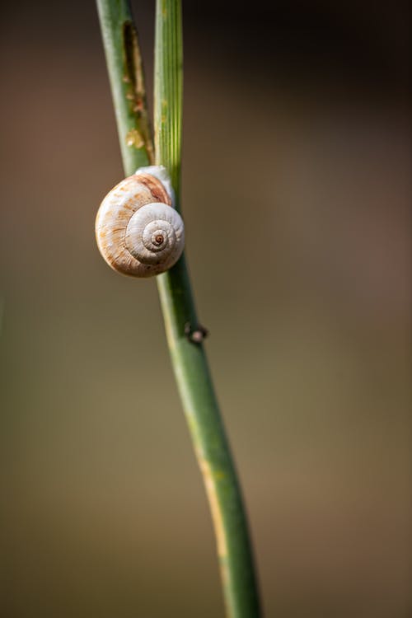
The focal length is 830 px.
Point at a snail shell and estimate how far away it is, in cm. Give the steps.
Position in the image: (140, 225)
Edge pixels: (137, 276), (143, 167)
Size in pixels = √((143 - 137)² + (276 - 167)²) = 109 px
Physical size ≈ 1.5 cm
Depth = focal length × physical size / size in pixels = 830 × 1.5 / 109 = 11.4 cm
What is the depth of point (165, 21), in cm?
10.1
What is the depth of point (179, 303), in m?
0.109
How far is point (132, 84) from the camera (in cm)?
10.6
